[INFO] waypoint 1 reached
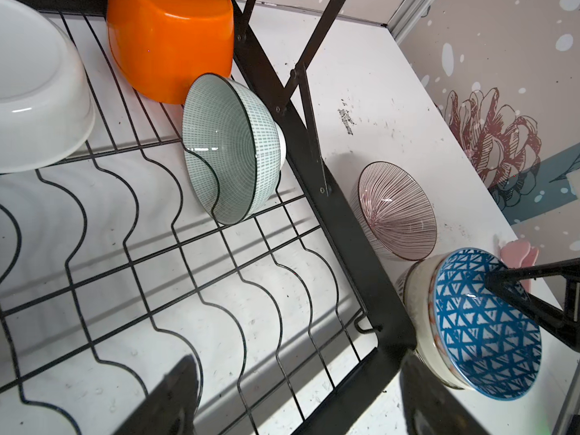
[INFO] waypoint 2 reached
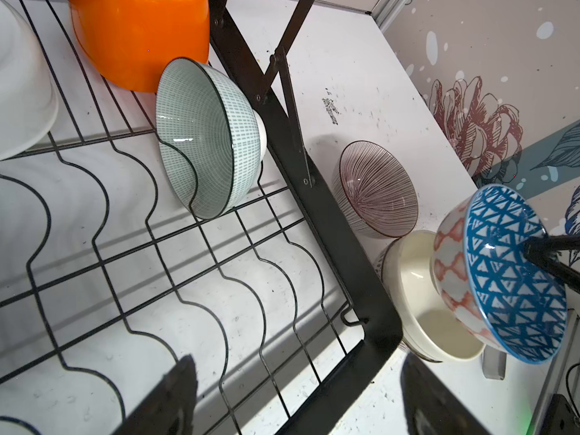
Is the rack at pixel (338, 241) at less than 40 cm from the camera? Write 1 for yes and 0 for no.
1
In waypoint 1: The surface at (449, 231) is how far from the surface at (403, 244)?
Around 15 cm, point to point.
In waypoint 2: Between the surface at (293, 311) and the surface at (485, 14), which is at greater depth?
My answer is the surface at (485, 14).
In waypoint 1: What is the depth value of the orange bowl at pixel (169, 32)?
Maybe 22 cm.
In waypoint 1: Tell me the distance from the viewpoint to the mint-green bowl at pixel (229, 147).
I'd say 24 cm.
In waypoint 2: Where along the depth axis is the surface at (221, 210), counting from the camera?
20 cm or so.
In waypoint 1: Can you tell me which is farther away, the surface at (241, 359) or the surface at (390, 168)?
The surface at (390, 168), by depth.
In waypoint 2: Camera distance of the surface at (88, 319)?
About 20 cm from the camera.
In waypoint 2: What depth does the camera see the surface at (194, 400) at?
The surface at (194, 400) sits about 10 cm away.
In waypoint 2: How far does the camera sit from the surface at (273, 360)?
That's 24 cm.
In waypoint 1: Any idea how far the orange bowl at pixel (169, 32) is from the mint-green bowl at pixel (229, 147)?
I get 10 cm.
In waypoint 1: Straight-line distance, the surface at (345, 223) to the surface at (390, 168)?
Looks like 12 cm.
